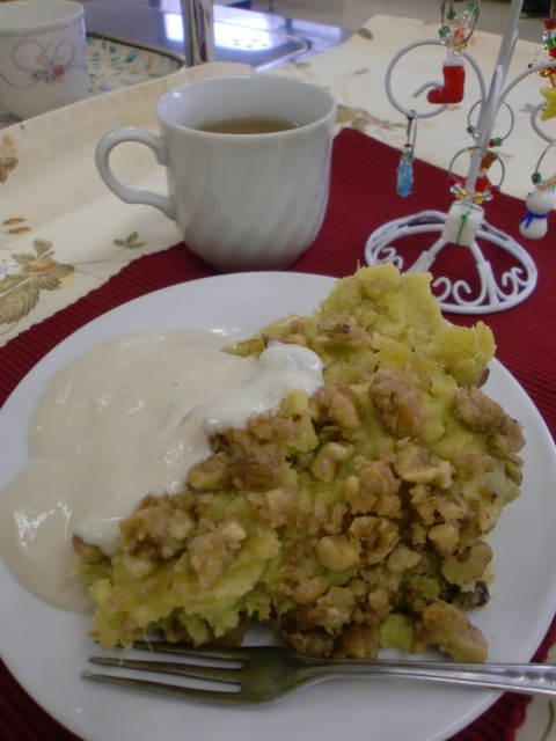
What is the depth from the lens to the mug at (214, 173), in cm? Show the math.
Edge pixels: (97, 171), (330, 171)
True size parallel to the image plane ≈ 12.3 cm
Apparent size = 330 - 97 = 233 px
Focal length ≈ 600 px
Depth = focal length * true size / apparent size = 600 * 12.3 / 233 = 31.7 cm
